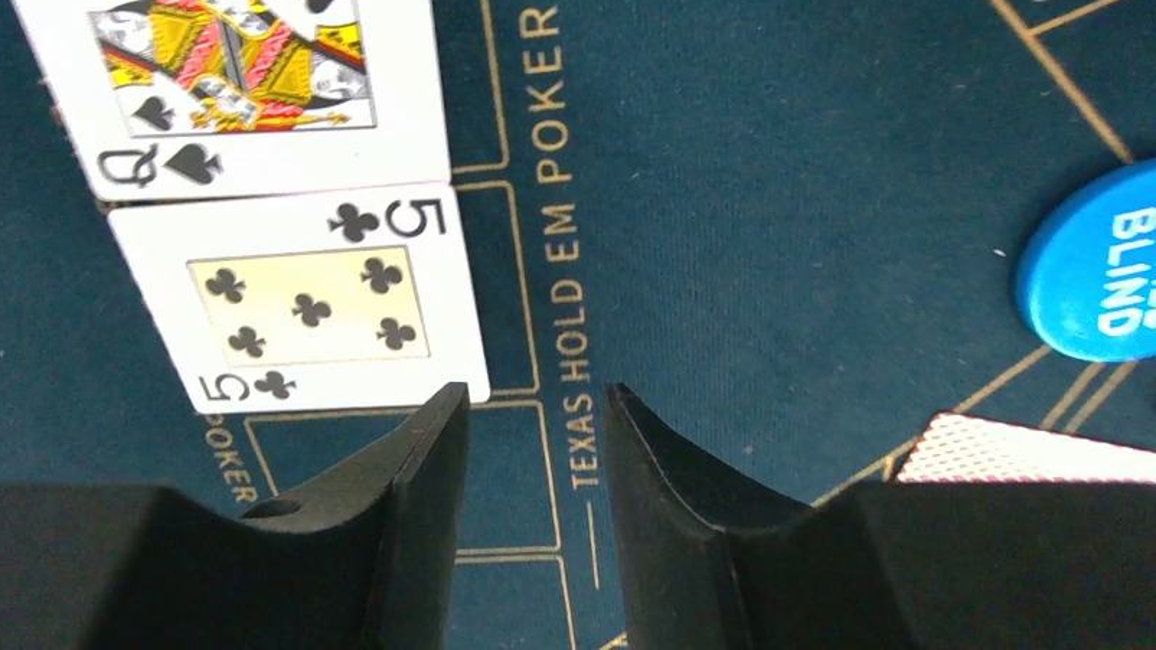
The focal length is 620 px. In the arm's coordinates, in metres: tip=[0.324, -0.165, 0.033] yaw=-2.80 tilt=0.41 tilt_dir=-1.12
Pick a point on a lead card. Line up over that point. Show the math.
Lead card: pixel (309, 288)
Spot straight below the gripper: (542, 351)
Gap right in the image ≈ -0.060 m
Gap up in the image ≈ 0.017 m
Image right, in the arm's axes = (cos(yaw), sin(yaw)) = (cos(-2.80), sin(-2.80)) = (-0.942, -0.335)
Image up, in the arm's axes = (-sin(yaw), cos(yaw)) = (0.335, -0.942)
Move = gap right * image right + gap up * image up = -0.060 * (-0.942, -0.335) + 0.017 * (0.335, -0.942) = (0.062, 0.004) m
Goal = tip + move = (0.324, -0.165) + (0.062, 0.004) = (0.386, -0.161) m
Distance to move = sqrt(0.062^2 + 0.004^2) = 0.062 m
Already lined up (within 0.02 m)? 0.062 >= 0.02, so no
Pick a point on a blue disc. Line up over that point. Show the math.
Blue disc: pixel (1086, 275)
Spot straight below the gripper: (542, 351)
Gap right in the image ≈ 0.126 m
Gap up in the image ≈ 0.027 m
Image right, in the arm's axes = (cos(yaw), sin(yaw)) = (cos(-2.80), sin(-2.80)) = (-0.942, -0.335)
Image up, in the arm's axes = (-sin(yaw), cos(yaw)) = (0.335, -0.942)
Move = gap right * image right + gap up * image up = 0.126 * (-0.942, -0.335) + 0.027 * (0.335, -0.942) = (-0.110, -0.068) m
Goal = tip + move = (0.324, -0.165) + (-0.110, -0.068) = (0.214, -0.233) m
Distance to move = sqrt((-0.110)^2 + (-0.068)^2) = 0.129 m
Already lined up (within 0.02 m)? 0.129 >= 0.02, so no
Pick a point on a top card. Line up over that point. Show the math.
Top card: pixel (241, 77)
Spot straight below the gripper: (542, 351)
Gap right in the image ≈ -0.066 m
Gap up in the image ≈ 0.069 m
Image right, in the arm's axes = (cos(yaw), sin(yaw)) = (cos(-2.80), sin(-2.80)) = (-0.942, -0.335)
Image up, in the arm's axes = (-sin(yaw), cos(yaw)) = (0.335, -0.942)
Move = gap right * image right + gap up * image up = -0.066 * (-0.942, -0.335) + 0.069 * (0.335, -0.942) = (0.085, -0.043) m
Goal = tip + move = (0.324, -0.165) + (0.085, -0.043) = (0.409, -0.208) m
Distance to move = sqrt(0.085^2 + (-0.043)^2) = 0.095 m
Already lined up (within 0.02 m)? 0.095 >= 0.02, so no
